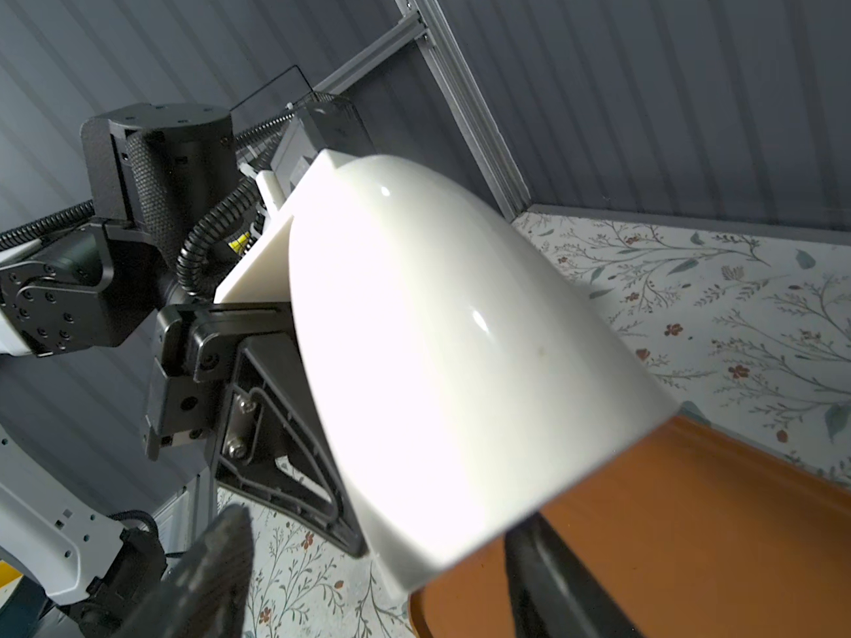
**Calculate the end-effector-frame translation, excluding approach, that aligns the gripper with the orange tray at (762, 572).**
Right 23.2 centimeters / down 18.3 centimeters

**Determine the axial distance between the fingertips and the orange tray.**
10.5 centimeters

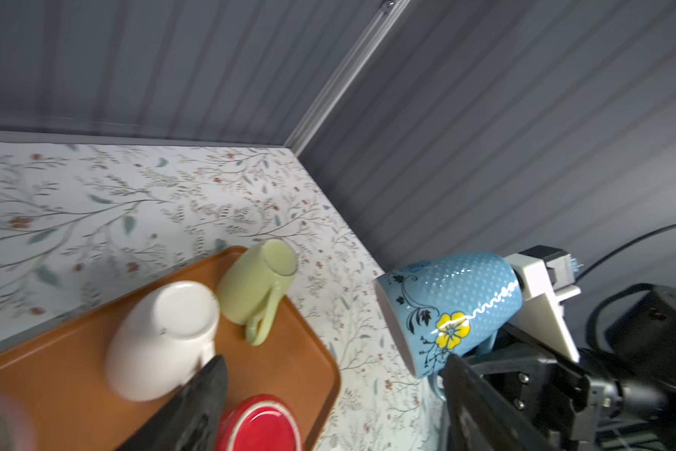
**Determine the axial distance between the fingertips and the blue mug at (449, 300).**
8.0 centimeters

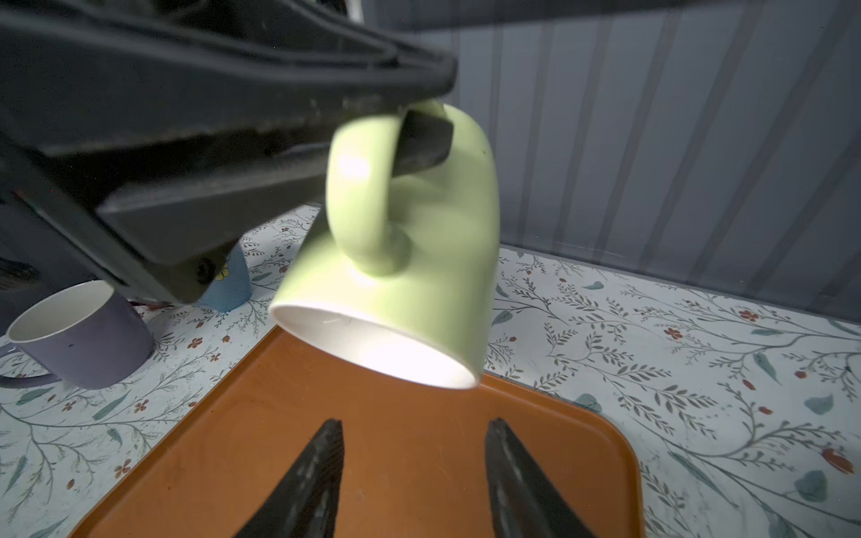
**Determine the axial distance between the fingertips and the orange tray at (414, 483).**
7.9 centimeters

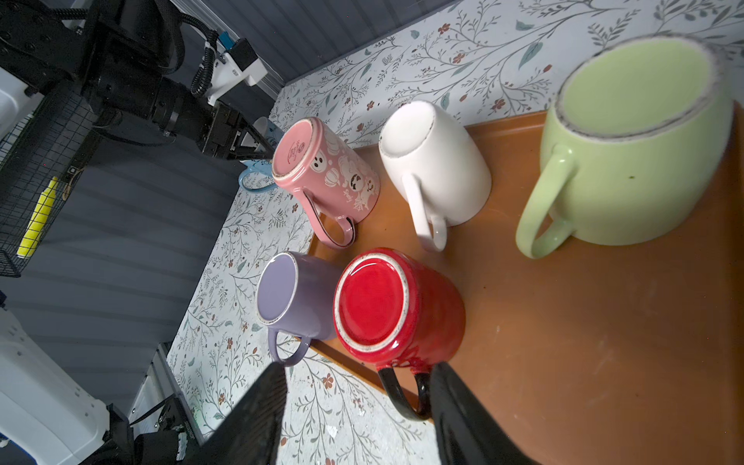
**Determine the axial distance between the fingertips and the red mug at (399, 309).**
7.5 centimeters

